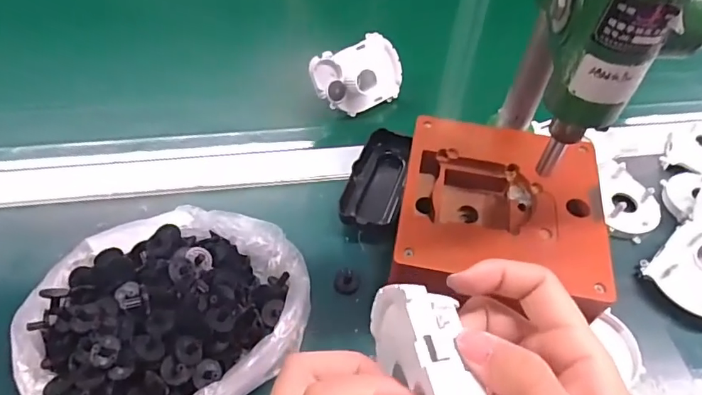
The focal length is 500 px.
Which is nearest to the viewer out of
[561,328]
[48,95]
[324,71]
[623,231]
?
[561,328]

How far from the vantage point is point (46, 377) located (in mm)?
321

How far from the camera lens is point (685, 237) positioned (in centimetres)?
41.3

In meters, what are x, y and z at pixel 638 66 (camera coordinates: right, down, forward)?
(0.148, -0.067, 0.256)

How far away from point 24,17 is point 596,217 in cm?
167.9

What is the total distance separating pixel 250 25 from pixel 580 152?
185.4 cm

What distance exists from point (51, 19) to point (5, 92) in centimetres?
27.2

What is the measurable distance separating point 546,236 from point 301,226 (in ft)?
0.698

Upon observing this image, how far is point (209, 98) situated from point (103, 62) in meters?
0.460

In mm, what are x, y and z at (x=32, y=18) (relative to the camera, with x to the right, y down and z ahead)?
(-958, -537, 1496)

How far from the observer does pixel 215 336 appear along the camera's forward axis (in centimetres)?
33.1

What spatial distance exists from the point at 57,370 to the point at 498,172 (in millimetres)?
349

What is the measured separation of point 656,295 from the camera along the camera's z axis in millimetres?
411

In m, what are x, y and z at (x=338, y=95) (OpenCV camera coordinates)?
(-0.013, -0.104, 0.509)

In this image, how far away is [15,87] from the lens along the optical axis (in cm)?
150.6

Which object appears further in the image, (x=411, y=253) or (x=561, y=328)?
(x=411, y=253)

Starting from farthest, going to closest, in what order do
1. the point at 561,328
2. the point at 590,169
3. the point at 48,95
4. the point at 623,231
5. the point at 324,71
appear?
1. the point at 48,95
2. the point at 324,71
3. the point at 623,231
4. the point at 590,169
5. the point at 561,328

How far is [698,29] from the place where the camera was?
261 millimetres

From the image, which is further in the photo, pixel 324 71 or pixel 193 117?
pixel 193 117

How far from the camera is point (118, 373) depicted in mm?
311

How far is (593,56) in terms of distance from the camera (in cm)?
25.8

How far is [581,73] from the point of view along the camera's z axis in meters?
0.267

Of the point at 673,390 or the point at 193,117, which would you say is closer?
the point at 673,390
